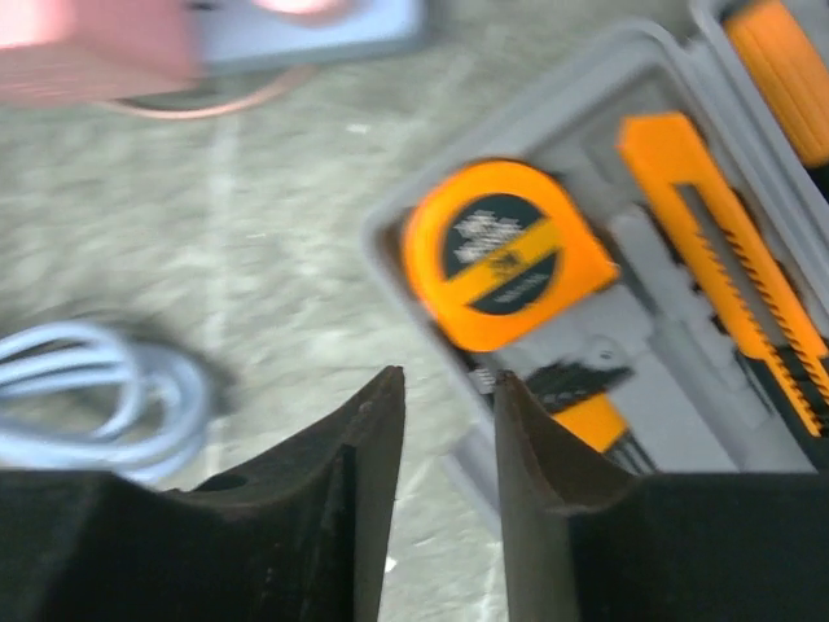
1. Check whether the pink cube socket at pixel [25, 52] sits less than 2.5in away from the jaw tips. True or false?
false
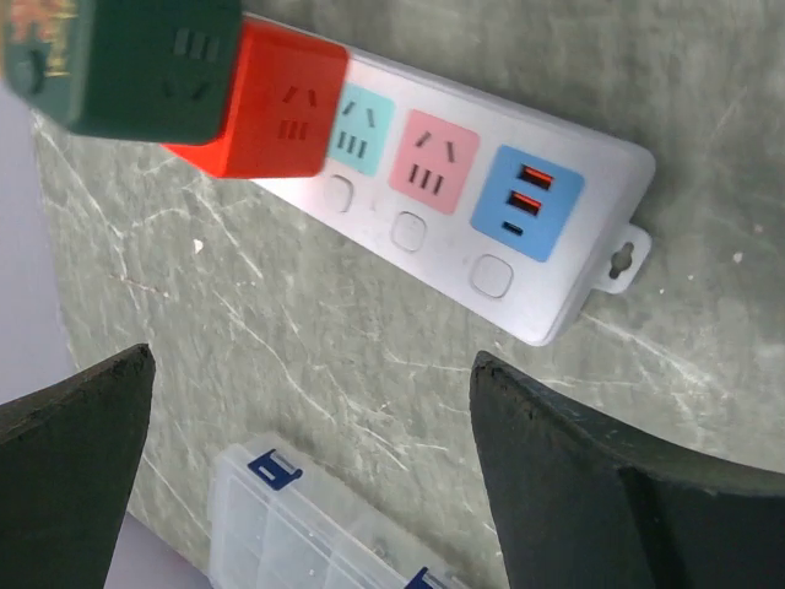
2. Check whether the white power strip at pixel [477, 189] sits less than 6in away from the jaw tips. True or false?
true
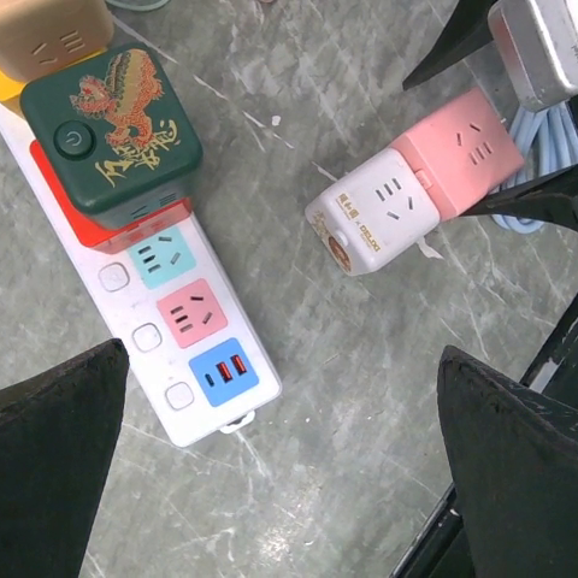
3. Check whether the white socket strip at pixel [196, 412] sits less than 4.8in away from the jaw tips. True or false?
false
